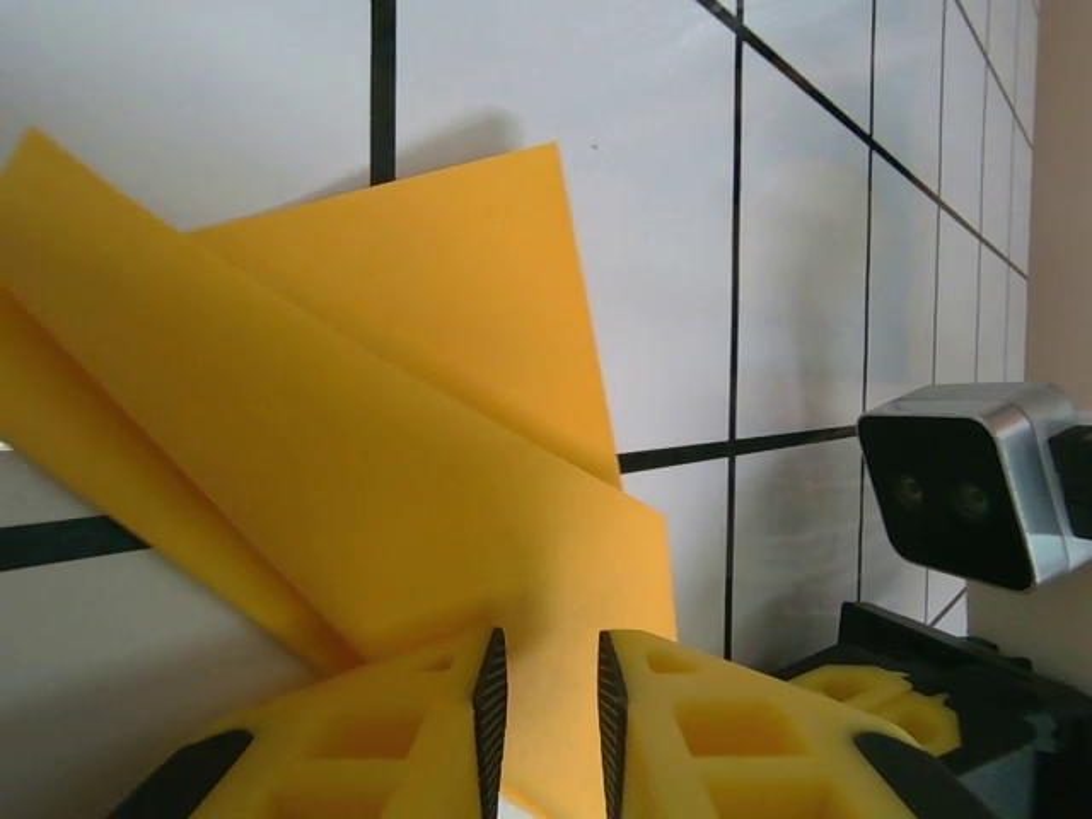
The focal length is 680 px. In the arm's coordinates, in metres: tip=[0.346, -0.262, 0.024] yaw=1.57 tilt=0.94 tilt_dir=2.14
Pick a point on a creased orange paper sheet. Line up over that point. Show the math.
Creased orange paper sheet: pixel (418, 521)
Where the gripper would land: (520, 648)
Offset right in the picture ~ -0.017 m
Offset up in the picture ~ 0.021 m
Picture right, in the arm's axes = (cos(yaw), sin(yaw)) = (cos(1.57), sin(1.57)) = (0.001, 1.000)
Picture up, in the arm's axes = (-sin(yaw), cos(yaw)) = (-1.000, 0.001)
Move = offset right * picture right + offset up * picture up = -0.017 * (0.001, 1.000) + 0.021 * (-1.000, 0.001) = (-0.021, -0.017) m
Goal = tip + move = (0.346, -0.262) + (-0.021, -0.017) = (0.325, -0.279) m
Distance to move = sqrt((-0.021)**2 + (-0.017)**2) = 0.027 m
Lined up before the move (within 0.02 m)? 0.027 >= 0.02, so no
